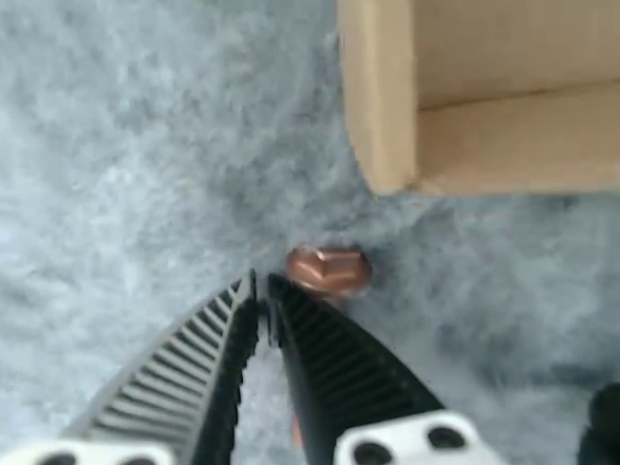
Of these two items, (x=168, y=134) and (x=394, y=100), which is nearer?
(x=394, y=100)

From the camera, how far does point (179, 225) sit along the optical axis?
11.8 centimetres

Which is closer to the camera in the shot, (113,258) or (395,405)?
(395,405)

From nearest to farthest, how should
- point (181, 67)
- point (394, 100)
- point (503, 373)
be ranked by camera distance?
point (394, 100)
point (181, 67)
point (503, 373)

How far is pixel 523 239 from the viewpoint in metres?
0.125

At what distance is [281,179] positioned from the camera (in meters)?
0.114

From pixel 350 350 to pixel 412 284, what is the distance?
0.039m

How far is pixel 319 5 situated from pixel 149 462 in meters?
0.090

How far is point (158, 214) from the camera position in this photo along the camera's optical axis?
0.383 feet

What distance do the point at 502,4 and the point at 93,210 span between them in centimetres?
10.3

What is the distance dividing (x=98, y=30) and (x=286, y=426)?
0.122 meters

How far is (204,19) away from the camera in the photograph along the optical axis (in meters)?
0.101

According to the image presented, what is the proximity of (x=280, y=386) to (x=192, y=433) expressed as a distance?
69 mm

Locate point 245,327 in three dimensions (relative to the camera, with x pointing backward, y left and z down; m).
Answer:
(-0.107, 0.014, 0.021)

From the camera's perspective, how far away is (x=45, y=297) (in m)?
0.126

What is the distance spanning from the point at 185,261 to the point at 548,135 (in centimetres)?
8.7

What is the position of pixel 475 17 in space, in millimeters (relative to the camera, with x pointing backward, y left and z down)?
(-102, -35, -46)

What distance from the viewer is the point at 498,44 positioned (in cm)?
10.4

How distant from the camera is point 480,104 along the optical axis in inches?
4.24

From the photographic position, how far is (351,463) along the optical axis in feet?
0.231

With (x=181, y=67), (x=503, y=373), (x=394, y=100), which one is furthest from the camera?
(x=503, y=373)

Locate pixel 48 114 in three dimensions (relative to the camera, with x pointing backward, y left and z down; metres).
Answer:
(-0.106, 0.058, -0.026)

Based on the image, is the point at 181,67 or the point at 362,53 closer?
the point at 362,53
